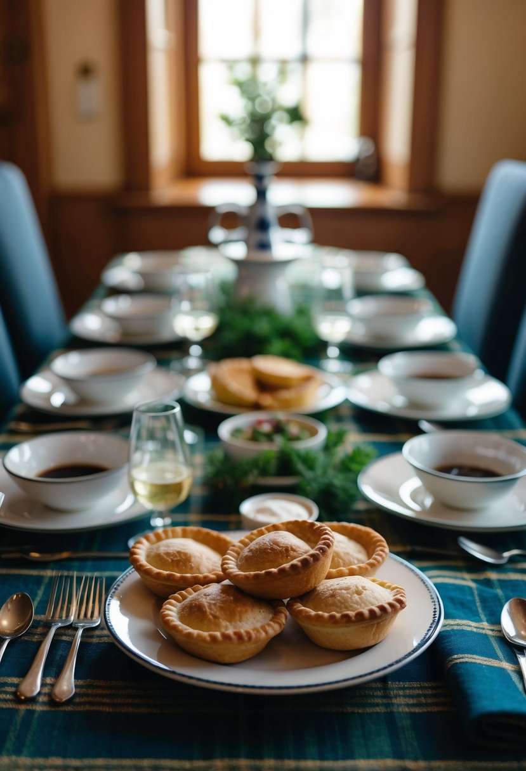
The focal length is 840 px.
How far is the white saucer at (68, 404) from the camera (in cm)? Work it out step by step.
Endpoints: (20, 393), (182, 392)
True span ~ 29.0 cm
Span in pixels = sqrt((182 - 20)**2 + (393 - 392)**2) = 162 px
Distance from the camera = focal length * true span / span in pixels = 840 * 29.0 / 162 = 150.4 cm
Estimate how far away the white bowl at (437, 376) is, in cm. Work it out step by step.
Endpoints: (378, 370), (482, 371)
True span ~ 19.2 cm
Span in pixels = sqrt((482 - 378)**2 + (371 - 370)**2) = 104 px
Distance from the camera = focal length * true span / span in pixels = 840 * 19.2 / 104 = 155.1 cm
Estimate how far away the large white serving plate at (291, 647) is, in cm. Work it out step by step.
Endpoints: (110, 634), (443, 617)
True span ~ 28.3 cm
Span in pixels = sqrt((443 - 110)**2 + (634 - 617)**2) = 333 px
Distance from the camera = focal length * true span / span in pixels = 840 * 28.3 / 333 = 71.4 cm
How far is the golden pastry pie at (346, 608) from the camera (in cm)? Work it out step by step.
Endpoints: (288, 611), (406, 595)
True span ~ 10.1 cm
Span in pixels = sqrt((406 - 288)**2 + (611 - 595)**2) = 119 px
Distance from the camera = focal length * true span / span in pixels = 840 * 10.1 / 119 = 71.3 cm
